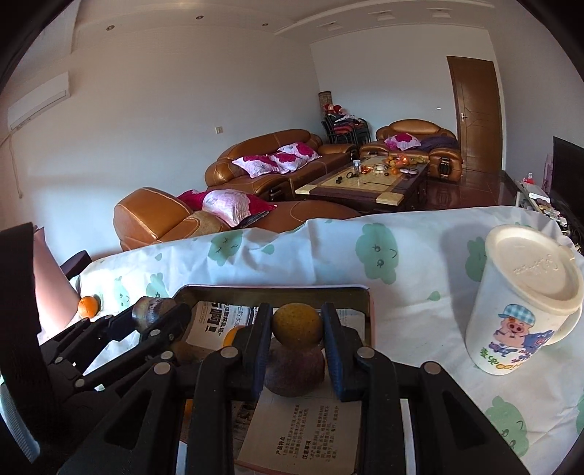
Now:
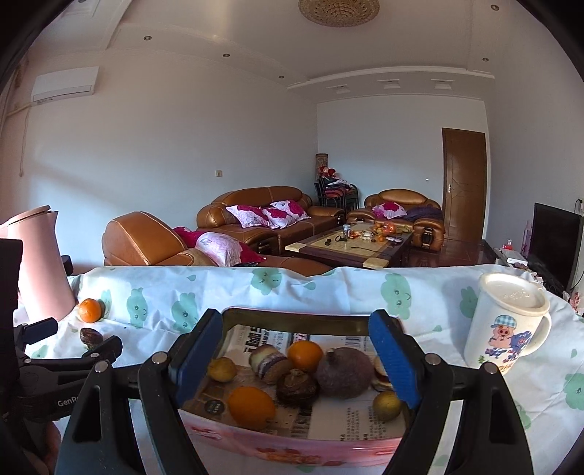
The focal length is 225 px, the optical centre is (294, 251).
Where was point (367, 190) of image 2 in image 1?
[377, 123]
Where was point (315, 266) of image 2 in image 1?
[327, 207]
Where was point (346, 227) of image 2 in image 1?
[356, 162]
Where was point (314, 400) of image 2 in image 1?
[262, 391]
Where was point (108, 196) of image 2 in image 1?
[111, 182]
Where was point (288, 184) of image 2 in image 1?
[294, 126]
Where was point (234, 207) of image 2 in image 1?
[241, 159]
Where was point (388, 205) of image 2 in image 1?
[400, 137]
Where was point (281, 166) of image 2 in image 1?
[283, 110]
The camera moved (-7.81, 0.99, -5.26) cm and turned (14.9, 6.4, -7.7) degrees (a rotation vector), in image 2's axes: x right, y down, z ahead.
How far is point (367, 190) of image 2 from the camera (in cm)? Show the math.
In image 1: (377, 123)
Lens distortion: too large to triangulate
Depth ≈ 415.1 cm
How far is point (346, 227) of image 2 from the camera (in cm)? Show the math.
In image 1: (356, 162)
Lens distortion: too large to triangulate
Depth ≈ 197.4 cm
